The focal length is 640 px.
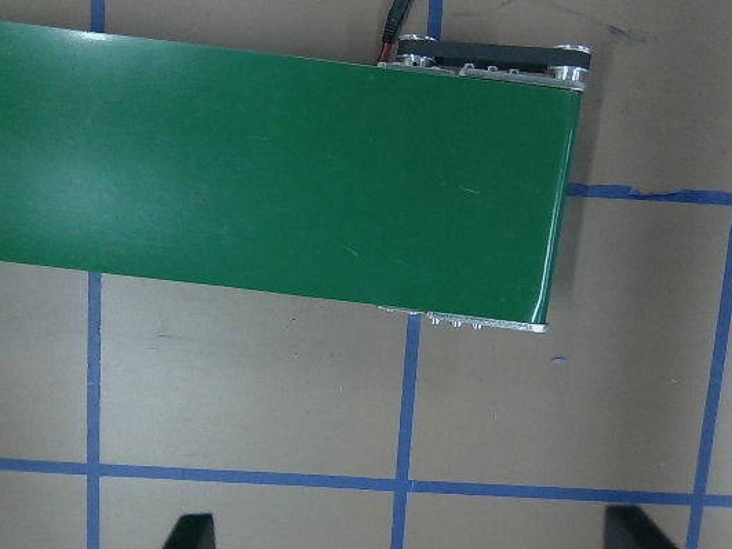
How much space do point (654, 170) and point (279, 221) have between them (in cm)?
28.1

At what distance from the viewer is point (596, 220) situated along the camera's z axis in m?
0.479

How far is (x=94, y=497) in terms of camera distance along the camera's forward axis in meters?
0.503

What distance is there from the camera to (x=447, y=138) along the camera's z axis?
0.406 metres

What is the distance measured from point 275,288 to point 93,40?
0.192 metres

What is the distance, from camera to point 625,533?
5.22 inches

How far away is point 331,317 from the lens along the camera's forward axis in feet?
1.595

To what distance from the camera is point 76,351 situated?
1.600 ft

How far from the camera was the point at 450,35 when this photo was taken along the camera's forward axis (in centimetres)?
46.2

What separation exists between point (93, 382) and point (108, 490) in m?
0.089

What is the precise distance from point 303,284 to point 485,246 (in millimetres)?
121

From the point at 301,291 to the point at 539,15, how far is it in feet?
0.860

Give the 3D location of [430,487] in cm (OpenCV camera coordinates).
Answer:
(5.1, 16.9, 50.4)

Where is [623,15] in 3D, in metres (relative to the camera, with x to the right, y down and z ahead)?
(0.185, -0.186, 0.461)

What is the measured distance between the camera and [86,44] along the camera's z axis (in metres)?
0.399

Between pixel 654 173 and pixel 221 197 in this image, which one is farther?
pixel 654 173

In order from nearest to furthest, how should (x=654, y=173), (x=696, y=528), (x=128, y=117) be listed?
(x=128, y=117), (x=654, y=173), (x=696, y=528)

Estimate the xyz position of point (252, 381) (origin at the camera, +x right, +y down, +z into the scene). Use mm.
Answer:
(-88, 83, 492)

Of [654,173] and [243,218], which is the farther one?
[654,173]

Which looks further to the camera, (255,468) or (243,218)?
(255,468)

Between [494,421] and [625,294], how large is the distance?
0.458ft

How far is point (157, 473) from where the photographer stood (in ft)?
1.643

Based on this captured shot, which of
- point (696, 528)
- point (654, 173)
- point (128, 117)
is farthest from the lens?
point (696, 528)
